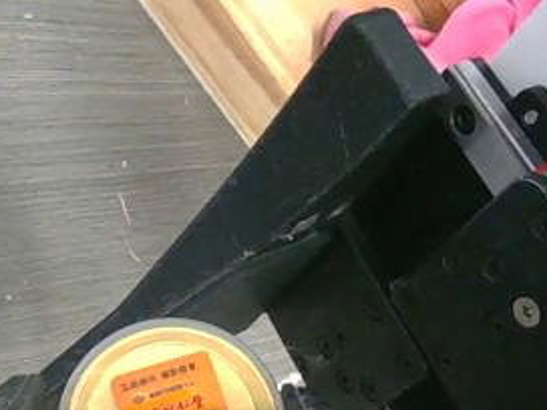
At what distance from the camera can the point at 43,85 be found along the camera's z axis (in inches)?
16.09

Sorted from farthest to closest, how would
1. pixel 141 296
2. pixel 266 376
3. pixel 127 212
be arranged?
pixel 127 212, pixel 141 296, pixel 266 376

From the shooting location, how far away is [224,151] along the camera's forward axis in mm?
483

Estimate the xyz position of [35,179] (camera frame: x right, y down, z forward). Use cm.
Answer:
(-12.1, -1.3, 39.3)

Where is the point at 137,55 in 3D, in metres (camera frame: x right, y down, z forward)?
(-0.078, -0.084, 0.456)

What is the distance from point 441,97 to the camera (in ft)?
0.484

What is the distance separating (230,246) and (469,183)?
48 mm

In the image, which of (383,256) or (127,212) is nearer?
(383,256)

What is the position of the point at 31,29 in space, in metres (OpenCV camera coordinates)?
(-0.127, -0.091, 0.412)

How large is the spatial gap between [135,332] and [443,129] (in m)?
0.071

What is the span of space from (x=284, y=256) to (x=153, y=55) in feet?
1.027

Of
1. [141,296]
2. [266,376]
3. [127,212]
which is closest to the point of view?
[266,376]

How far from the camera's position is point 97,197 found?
1.363 feet

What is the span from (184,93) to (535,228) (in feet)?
1.150

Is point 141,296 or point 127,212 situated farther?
point 127,212

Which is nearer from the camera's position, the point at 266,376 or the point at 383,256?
the point at 266,376

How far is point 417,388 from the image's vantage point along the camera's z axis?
7.42 inches

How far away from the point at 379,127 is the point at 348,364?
2.82 inches

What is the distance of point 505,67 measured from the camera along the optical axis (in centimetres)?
15.9

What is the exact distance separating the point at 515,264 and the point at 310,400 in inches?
1.83

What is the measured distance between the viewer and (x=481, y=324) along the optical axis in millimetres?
158

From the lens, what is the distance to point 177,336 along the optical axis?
140 mm

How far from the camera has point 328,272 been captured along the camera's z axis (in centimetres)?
19.2
